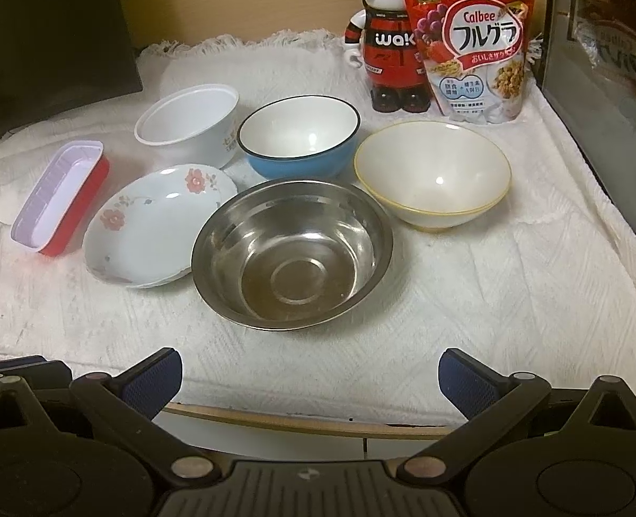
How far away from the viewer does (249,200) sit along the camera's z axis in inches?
14.78

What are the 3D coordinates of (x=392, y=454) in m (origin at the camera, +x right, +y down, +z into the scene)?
(0.057, 0.149, 0.273)

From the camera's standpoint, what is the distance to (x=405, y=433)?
0.277 m

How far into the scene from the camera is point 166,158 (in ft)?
1.536

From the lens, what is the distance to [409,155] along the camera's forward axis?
0.424m

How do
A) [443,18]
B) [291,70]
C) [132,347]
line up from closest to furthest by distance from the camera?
[132,347]
[443,18]
[291,70]

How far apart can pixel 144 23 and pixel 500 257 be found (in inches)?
26.35

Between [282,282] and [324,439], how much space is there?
0.494 feet

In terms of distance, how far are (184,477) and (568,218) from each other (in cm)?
43.2

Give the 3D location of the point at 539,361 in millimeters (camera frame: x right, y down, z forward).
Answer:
(184, 85, 285)

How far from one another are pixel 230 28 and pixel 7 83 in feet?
1.399

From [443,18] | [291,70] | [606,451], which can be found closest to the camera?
[606,451]

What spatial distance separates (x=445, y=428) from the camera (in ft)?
0.909

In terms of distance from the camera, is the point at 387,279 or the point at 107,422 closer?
the point at 107,422

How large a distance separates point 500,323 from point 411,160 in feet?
0.676

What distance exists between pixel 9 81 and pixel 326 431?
0.751m

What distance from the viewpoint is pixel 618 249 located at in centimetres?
31.0

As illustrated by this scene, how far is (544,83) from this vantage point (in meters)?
0.491

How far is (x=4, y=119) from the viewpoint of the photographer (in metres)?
0.562

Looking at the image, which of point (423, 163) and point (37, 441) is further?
point (423, 163)

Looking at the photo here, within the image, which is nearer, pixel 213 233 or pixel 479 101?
pixel 213 233

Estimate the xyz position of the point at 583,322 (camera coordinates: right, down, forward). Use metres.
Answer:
(0.238, 0.057, 0.294)

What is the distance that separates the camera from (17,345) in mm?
350
